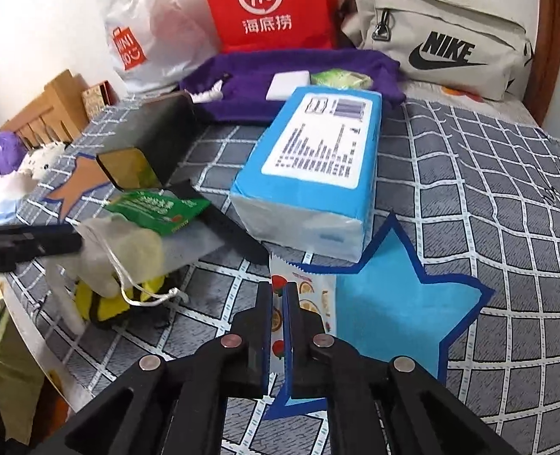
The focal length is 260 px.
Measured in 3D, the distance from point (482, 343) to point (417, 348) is 52 millimeters.
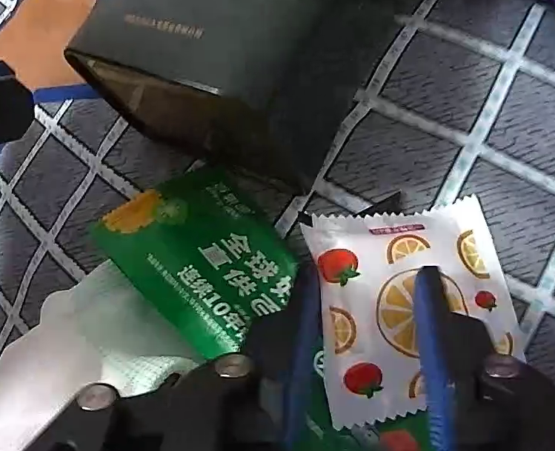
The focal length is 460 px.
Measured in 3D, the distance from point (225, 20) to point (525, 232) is 111 millimeters.
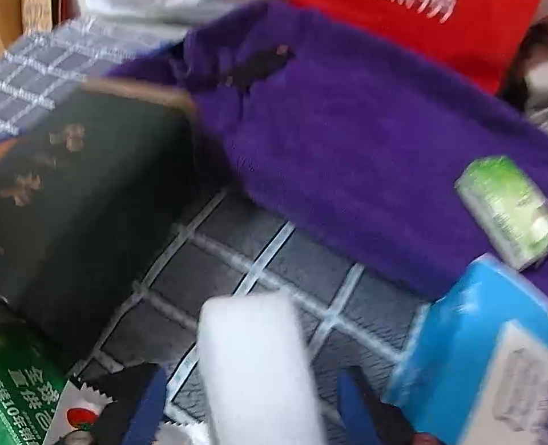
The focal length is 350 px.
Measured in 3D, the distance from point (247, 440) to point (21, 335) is 123 millimeters.
